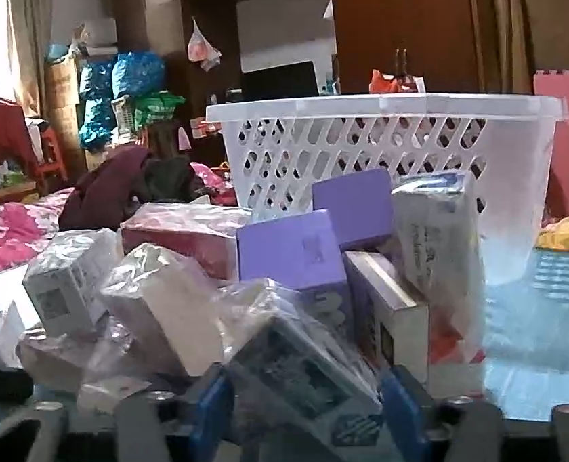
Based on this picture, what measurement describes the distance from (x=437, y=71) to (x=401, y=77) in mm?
199

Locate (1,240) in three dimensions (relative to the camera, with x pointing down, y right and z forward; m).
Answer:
(0.020, -0.927, 1.472)

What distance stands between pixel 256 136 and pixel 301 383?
25.8 cm

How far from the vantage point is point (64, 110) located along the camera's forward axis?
3468 mm

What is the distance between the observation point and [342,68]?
2.624 meters

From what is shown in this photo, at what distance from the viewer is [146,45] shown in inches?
135.37

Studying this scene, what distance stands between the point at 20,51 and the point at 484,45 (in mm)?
3199

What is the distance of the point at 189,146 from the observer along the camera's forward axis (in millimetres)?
3327

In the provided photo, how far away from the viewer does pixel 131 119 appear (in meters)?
3.148

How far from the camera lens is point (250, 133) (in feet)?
1.226

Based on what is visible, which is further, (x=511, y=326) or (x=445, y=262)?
(x=511, y=326)

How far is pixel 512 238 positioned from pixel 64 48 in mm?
3913

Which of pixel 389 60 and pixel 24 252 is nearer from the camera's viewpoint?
pixel 24 252

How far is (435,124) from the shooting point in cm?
29.0

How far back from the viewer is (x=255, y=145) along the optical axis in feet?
1.233

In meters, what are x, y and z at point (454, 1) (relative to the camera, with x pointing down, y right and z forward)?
(-1.119, 0.802, 2.165)

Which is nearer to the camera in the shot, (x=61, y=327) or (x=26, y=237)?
(x=61, y=327)

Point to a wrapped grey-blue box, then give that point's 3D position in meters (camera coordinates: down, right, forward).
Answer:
[307, 385], at (0.045, 0.007, 0.143)
